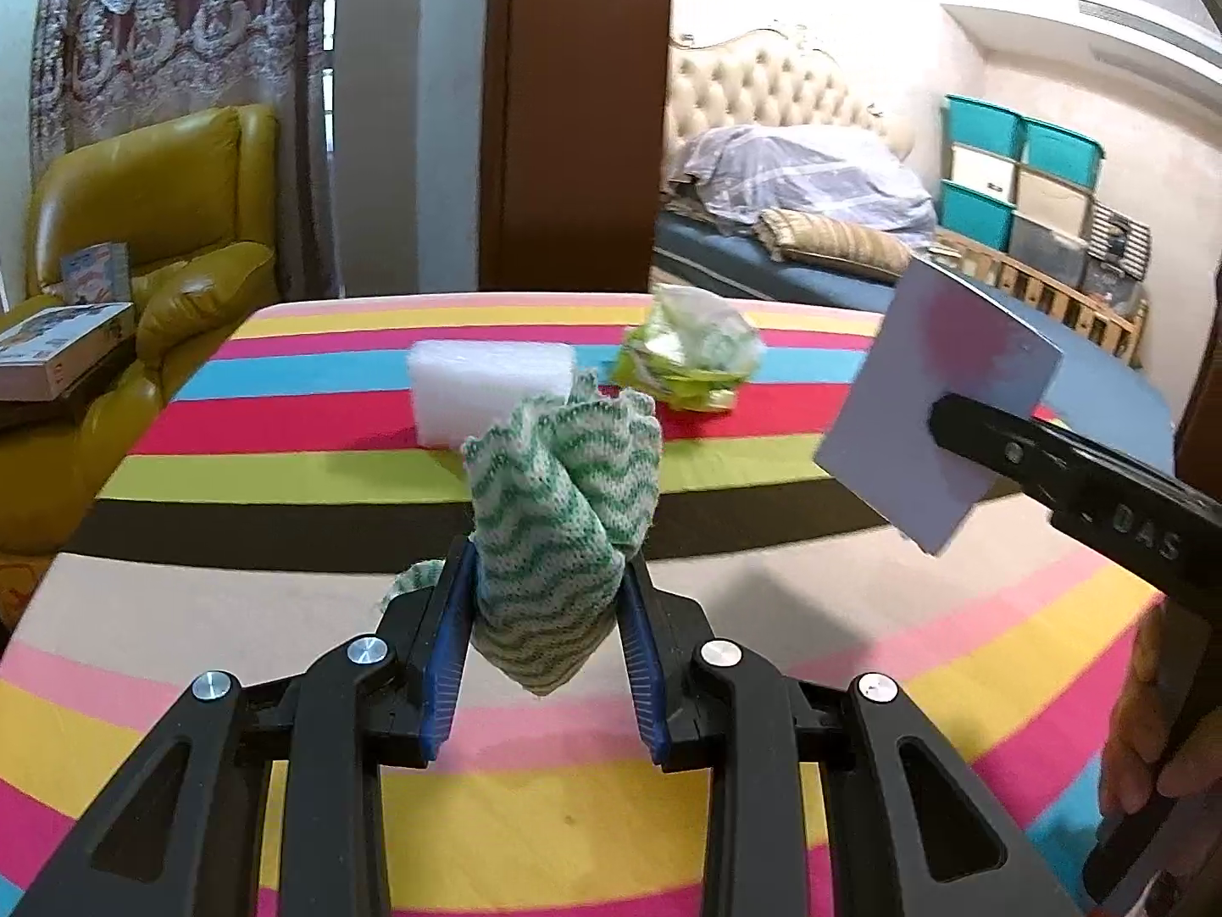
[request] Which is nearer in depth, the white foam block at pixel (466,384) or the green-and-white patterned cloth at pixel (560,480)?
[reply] It's the green-and-white patterned cloth.
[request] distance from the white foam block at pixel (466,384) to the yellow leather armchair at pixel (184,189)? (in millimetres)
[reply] Somewhere around 1332 millimetres.
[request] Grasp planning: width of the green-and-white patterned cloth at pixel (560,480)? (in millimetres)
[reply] About 35 millimetres, judging by the image.
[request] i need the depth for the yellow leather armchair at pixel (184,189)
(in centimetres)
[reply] Close to 101.1 centimetres.
